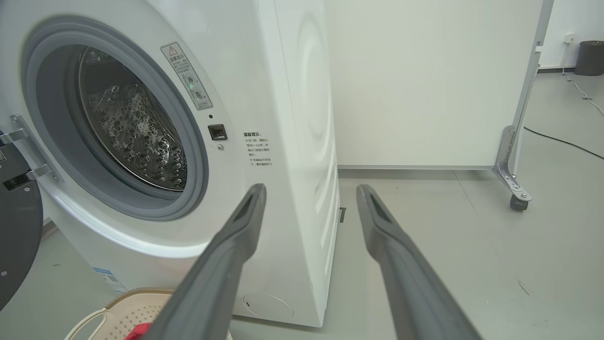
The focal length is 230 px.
(1) Depth ordering question: the latch socket at pixel x=217, y=132 in front of the spot at x=248, y=308 relative to the camera?
Solution: Yes.
(2) What's the distance to the spot at x=330, y=123 from the camera position, in inches?
Solution: 26.9
(3) Is the separation between the spot at x=497, y=264 and the camera under 50 inches?
Solution: Yes.
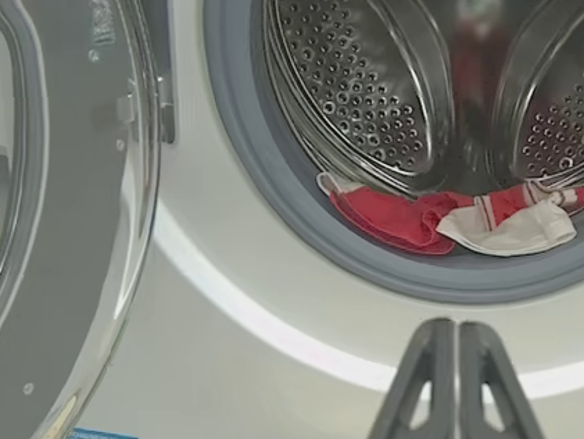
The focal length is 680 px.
(4) What's the distance to the spot at x=287, y=103 from the camera position, in inches?
Solution: 19.9
(5) Is the separation between the spot at x=312, y=364 and the camera under 10 inches?
Solution: No.
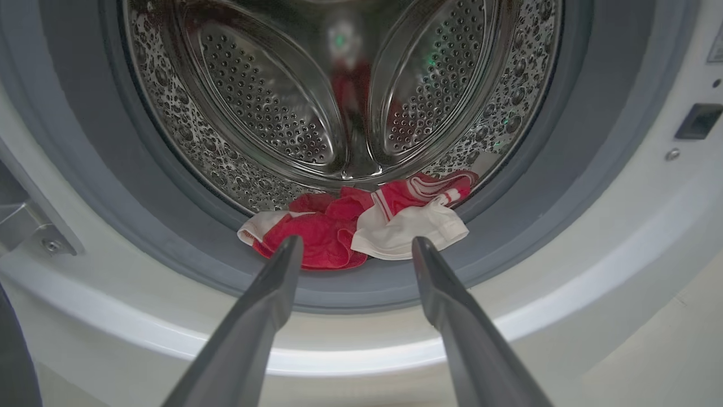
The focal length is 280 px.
(6) What's the distance to the white front-loading washing machine at pixel x=564, y=254 from the camera position, in inches?
Solution: 8.7
(7) Is the separation between the spot at x=592, y=44 and the camera under 10 inches?
Solution: Yes.
